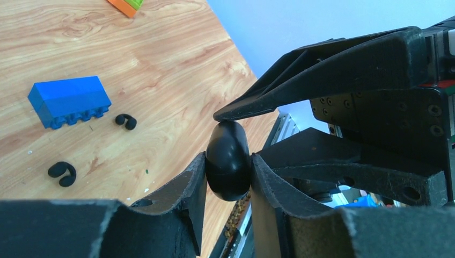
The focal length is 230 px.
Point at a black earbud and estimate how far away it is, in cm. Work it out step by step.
Pixel: (59, 167)
Edges: (54, 164), (73, 182)
Span in the image = sqrt((73 - 54)^2 + (182 - 164)^2) = 26 px
Actual span: about 2.5 cm
Distance from the camera = focal length * actual span / span in the image = 230 * 2.5 / 26 = 22.1 cm
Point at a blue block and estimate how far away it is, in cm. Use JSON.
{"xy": [68, 100], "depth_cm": 24.2}
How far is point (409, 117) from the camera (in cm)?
11.3
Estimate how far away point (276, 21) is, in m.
0.632
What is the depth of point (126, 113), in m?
0.324
